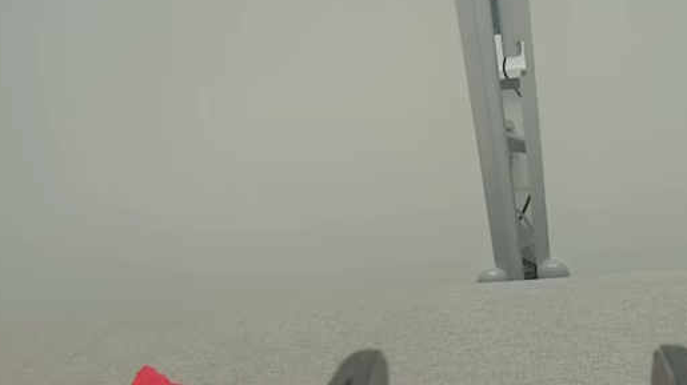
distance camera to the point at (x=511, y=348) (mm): 399
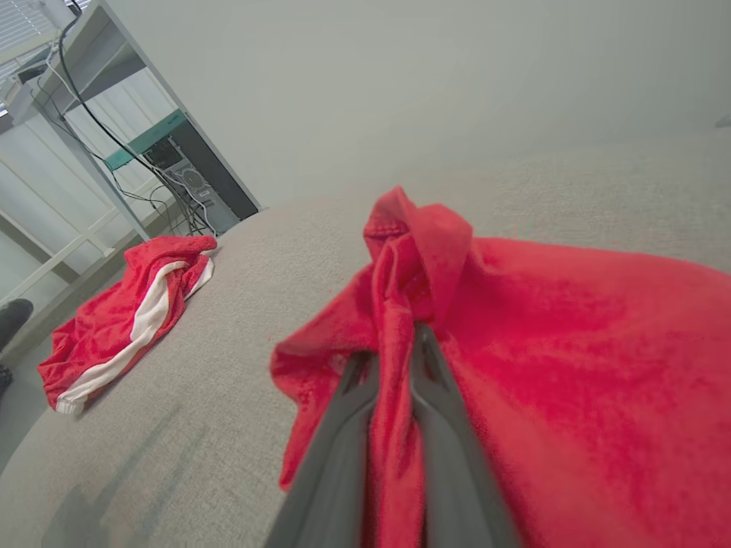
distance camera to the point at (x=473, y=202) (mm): 283
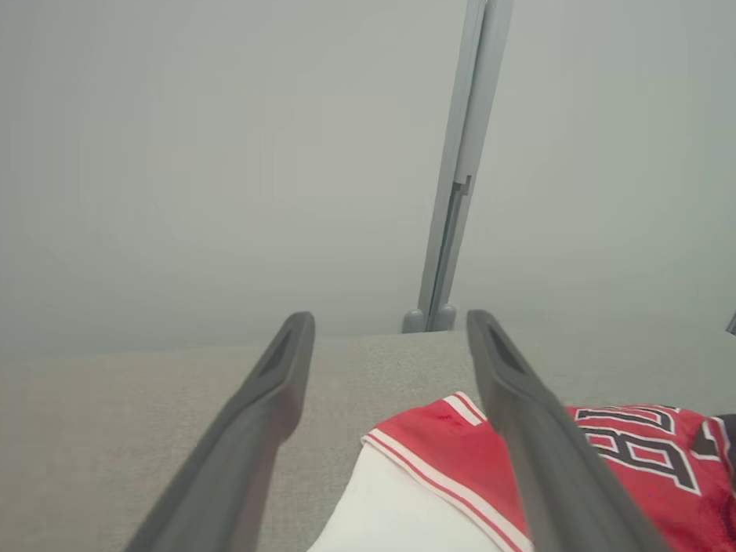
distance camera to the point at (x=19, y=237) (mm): 530
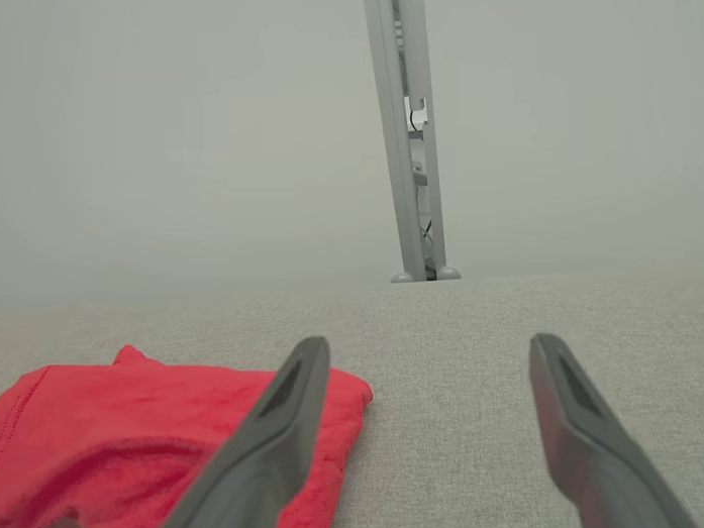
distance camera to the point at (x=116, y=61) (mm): 758
